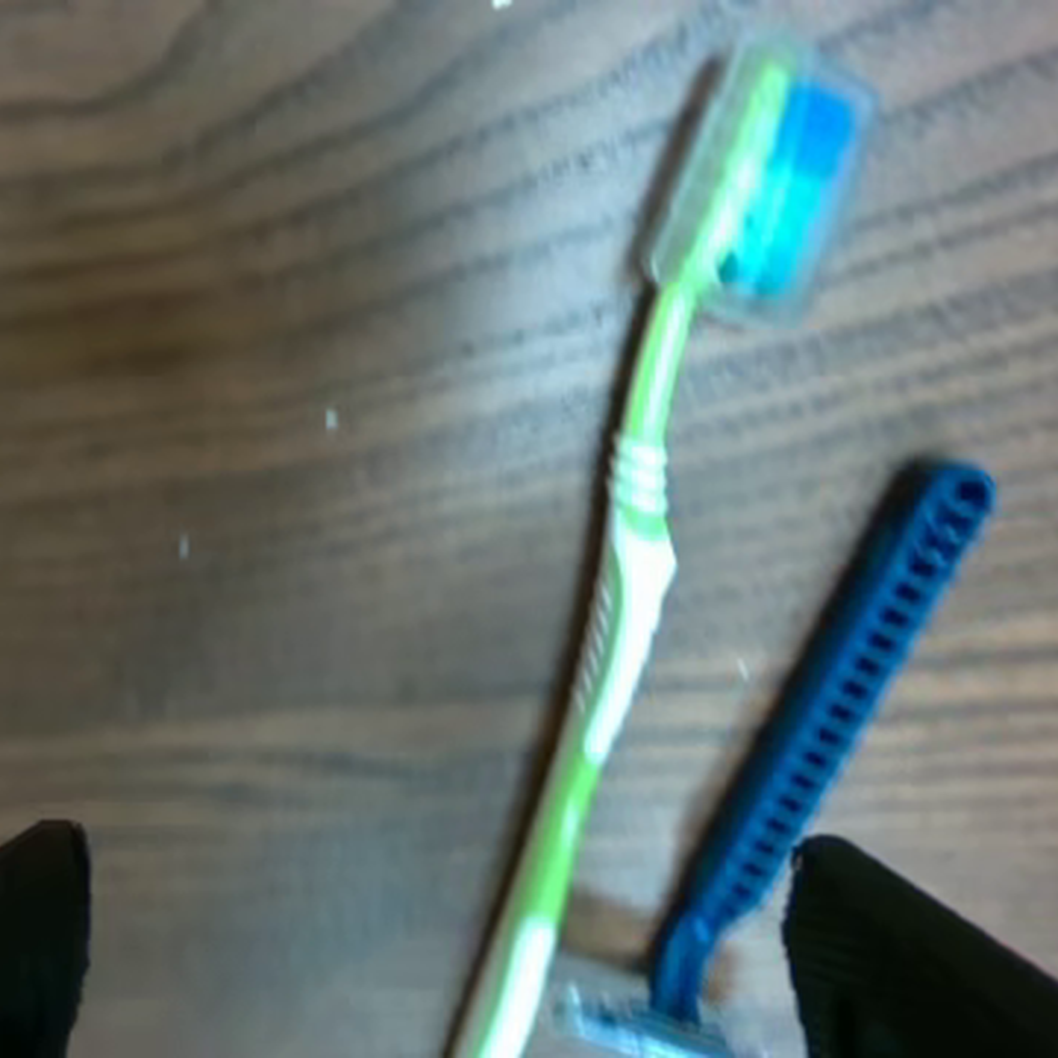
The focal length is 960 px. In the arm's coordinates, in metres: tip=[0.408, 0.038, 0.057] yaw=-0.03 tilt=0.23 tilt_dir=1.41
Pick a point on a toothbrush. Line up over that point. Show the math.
Toothbrush: pixel (774, 151)
Going straight down, the gripper lands at: (431, 643)
Offset right in the picture: about 0.047 m
Offset up in the picture: about 0.076 m
Picture right, in the arm's axes = (cos(yaw), sin(yaw)) = (cos(-0.03), sin(-0.03)) = (1.000, -0.030)
Picture up, in the arm's axes = (-sin(yaw), cos(yaw)) = (0.030, 1.000)
Move = offset right * picture right + offset up * picture up = 0.047 * (1.000, -0.030) + 0.076 * (0.030, 1.000) = (0.049, 0.075) m
New position = tip + move = (0.408, 0.038) + (0.049, 0.075) = (0.457, 0.113) m
Length of the move = sqrt(0.049^2 + 0.075^2) = 0.090 m
Lined up already (within 0.02 m)? 0.090 >= 0.02, so no
